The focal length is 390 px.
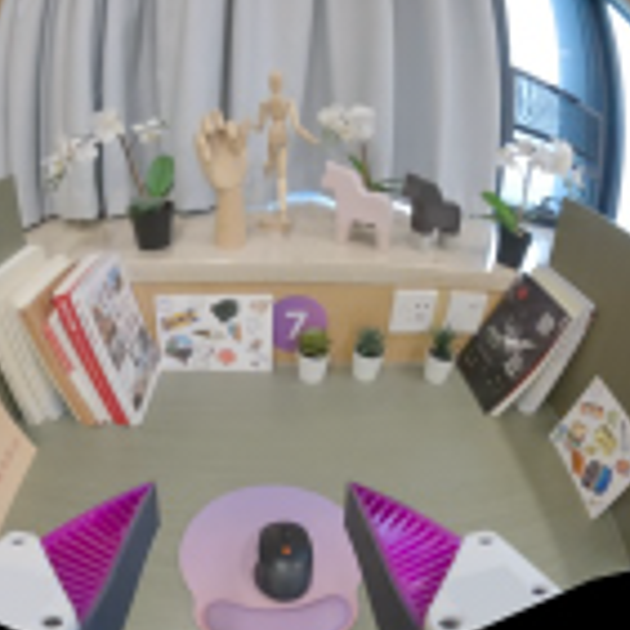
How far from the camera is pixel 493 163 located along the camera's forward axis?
3.187 feet

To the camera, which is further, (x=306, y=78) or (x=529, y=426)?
(x=306, y=78)

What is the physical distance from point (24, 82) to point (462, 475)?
4.107 ft

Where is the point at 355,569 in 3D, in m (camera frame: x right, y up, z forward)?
(0.062, -0.304, 0.401)

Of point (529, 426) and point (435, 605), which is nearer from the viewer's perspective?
point (435, 605)

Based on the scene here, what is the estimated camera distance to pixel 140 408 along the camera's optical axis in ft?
1.93

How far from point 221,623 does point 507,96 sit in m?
1.42

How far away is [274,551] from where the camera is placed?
1.224 feet

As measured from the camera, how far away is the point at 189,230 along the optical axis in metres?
0.80

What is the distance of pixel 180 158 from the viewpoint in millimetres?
834

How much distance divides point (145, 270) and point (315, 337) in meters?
0.32

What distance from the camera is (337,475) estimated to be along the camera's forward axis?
1.767 ft

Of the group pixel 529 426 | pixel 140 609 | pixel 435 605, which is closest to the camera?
pixel 435 605

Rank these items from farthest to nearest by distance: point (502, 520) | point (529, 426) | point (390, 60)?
point (390, 60), point (529, 426), point (502, 520)

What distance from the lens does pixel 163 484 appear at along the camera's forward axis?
0.48 meters

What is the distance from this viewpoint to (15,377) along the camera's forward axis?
481 mm

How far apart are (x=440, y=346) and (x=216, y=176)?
0.52 m

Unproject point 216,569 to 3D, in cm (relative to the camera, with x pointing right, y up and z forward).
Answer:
(-10.5, -30.1, 38.1)

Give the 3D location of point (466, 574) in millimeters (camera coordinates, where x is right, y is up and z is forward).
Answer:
(43, -65, 79)

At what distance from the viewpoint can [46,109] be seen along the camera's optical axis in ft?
2.41

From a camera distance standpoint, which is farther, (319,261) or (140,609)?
(319,261)

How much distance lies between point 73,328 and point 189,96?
602 millimetres

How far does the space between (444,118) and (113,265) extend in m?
0.87
